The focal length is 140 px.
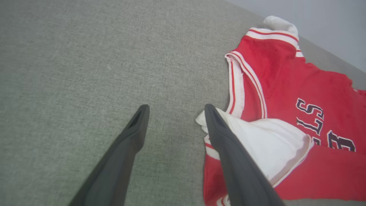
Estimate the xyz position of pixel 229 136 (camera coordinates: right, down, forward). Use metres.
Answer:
(0.026, 0.021, 0.076)

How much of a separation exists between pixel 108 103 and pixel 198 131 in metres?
0.11

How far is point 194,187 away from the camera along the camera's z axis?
0.15m

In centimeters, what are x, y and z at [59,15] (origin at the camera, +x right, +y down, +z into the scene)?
(-17.0, -11.3, 18.4)

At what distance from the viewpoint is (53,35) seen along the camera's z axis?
17.2cm

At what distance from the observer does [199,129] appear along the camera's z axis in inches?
6.88

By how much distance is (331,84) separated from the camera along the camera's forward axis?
28.0 cm

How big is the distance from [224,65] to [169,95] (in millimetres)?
108

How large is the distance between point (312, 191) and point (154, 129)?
237 millimetres

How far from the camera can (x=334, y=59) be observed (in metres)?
0.36

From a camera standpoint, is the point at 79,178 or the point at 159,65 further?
the point at 159,65

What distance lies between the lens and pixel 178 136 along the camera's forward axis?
0.17m

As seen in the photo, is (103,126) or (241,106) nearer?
(103,126)

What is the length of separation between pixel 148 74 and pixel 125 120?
64 mm

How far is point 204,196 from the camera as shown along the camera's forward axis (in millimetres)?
151

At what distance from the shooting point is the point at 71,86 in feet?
0.51

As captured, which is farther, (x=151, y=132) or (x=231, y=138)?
(x=151, y=132)

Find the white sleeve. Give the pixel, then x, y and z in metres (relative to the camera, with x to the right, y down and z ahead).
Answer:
(268,143), at (0.103, 0.054, 0.165)
